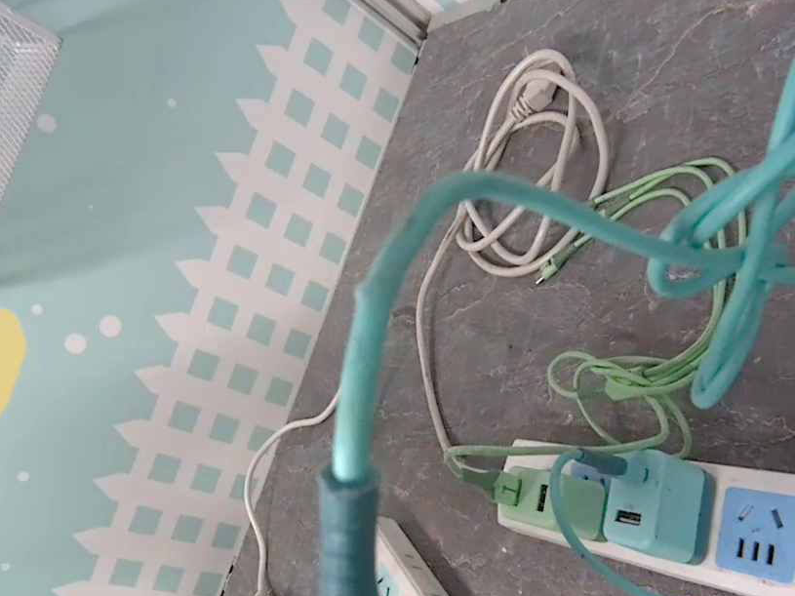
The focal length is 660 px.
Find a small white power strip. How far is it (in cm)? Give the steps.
Position in the image: (790, 551)
Endpoints: (730, 592), (760, 470)
Size in pixels = sqrt((760 - 730)**2 + (592 - 470)**2) = 126 px
Actual size ~ 5.1 cm
Depth = focal length * actual size / size in pixels = 660 * 5.1 / 126 = 26.7 cm
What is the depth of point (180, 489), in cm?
77.4
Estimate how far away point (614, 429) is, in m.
0.39
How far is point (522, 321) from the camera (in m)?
0.48
